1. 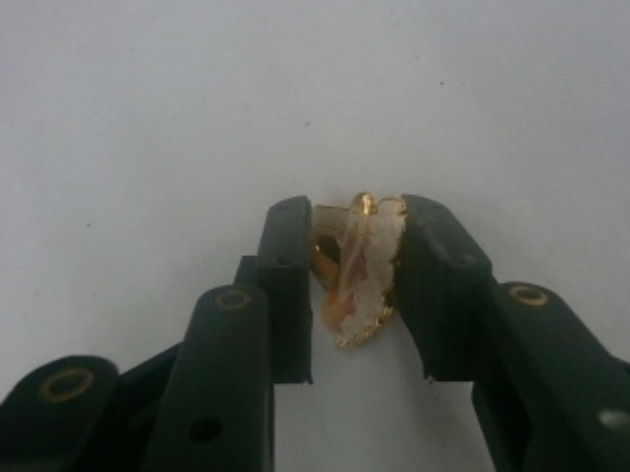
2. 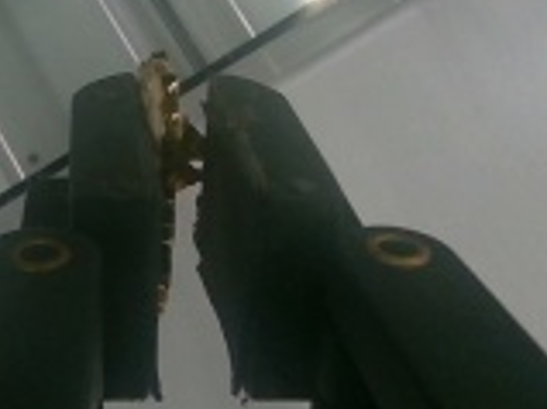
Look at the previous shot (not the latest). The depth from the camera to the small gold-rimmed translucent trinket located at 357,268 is 9.0 centimeters.
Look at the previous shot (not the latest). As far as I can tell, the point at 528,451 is 5.7 centimeters from the camera.
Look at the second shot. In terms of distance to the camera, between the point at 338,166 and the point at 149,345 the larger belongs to the point at 338,166.
